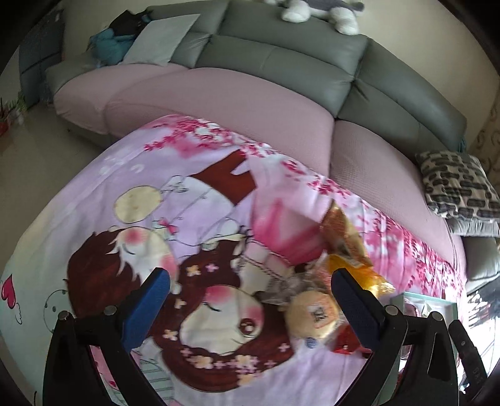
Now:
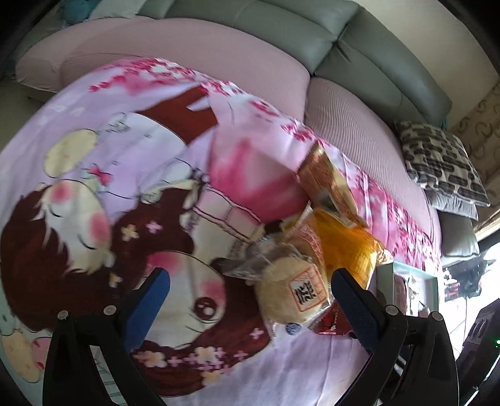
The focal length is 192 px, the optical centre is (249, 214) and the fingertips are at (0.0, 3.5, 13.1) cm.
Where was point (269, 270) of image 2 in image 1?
[294, 298]
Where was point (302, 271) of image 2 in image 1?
[317, 298]
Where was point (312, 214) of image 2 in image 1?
[328, 258]
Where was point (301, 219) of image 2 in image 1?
[318, 262]
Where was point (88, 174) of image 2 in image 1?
[158, 225]
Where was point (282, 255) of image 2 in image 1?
[305, 289]
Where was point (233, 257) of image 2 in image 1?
[270, 291]
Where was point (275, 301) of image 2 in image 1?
[297, 321]
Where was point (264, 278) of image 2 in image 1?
[290, 304]
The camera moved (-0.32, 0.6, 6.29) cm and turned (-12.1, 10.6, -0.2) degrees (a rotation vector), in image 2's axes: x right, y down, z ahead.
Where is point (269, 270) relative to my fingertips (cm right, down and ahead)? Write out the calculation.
In image 1: (294, 298)
Lens distortion: too large to triangulate
Depth ≈ 13.0 cm
Right of the camera = (x − centre x) × depth / focal length = (269 − 249) × 13.0 / 192 = 1.4 cm
Down from the camera = (y − centre y) × depth / focal length = (270 − 214) × 13.0 / 192 = 3.8 cm
From the fingertips = (right, down, depth) − fingertips = (1.4, 3.8, 13.0) − (0.0, 3.5, 13.1) = (1.4, 0.3, -0.1) cm
Would the fingertips close on that exact spot? yes
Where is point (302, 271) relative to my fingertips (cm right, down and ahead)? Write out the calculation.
In image 1: (317, 298)
Lens distortion: too large to triangulate
Depth ≈ 12.7 cm
Right of the camera ≈ 3.7 cm
Down from the camera ≈ 4.0 cm
From the fingertips = (right, down, depth) − fingertips = (3.7, 4.0, 12.7) − (0.0, 3.5, 13.1) = (3.7, 0.5, -0.4) cm
Would the fingertips close on that exact spot? maybe
